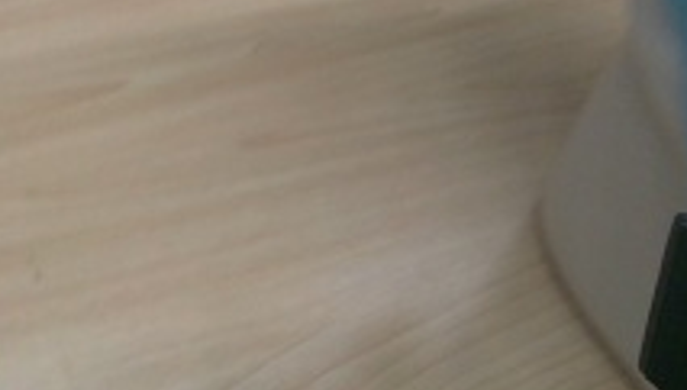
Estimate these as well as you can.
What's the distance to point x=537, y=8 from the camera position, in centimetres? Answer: I'd estimate 39.8cm.
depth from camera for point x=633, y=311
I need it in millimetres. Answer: That's 253mm.
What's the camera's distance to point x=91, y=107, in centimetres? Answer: The camera is 29.3cm from point x=91, y=107.
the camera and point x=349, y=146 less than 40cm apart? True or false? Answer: True
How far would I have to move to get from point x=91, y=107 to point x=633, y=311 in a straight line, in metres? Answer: About 0.224m apart.
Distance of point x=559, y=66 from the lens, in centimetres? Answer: I'd say 36.5cm.
